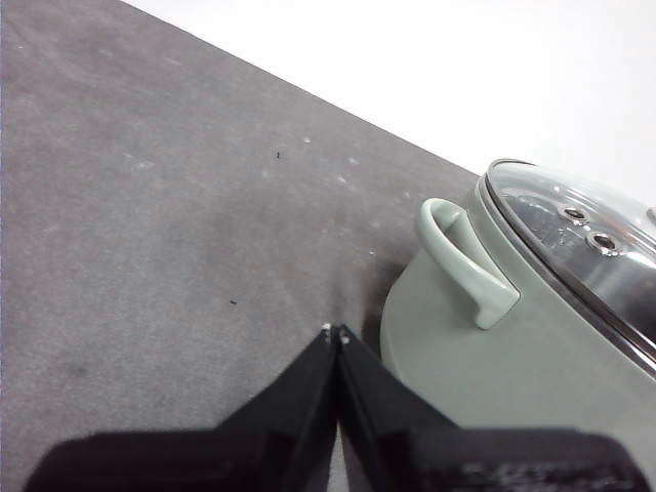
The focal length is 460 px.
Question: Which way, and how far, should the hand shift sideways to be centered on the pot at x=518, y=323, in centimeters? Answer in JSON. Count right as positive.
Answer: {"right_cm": 8.1}

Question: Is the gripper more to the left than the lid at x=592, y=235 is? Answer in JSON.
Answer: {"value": true}

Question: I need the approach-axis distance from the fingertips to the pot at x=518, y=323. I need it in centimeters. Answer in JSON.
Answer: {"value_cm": 6.7}

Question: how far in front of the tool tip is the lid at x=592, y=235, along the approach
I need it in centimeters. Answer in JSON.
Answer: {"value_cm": 9.0}

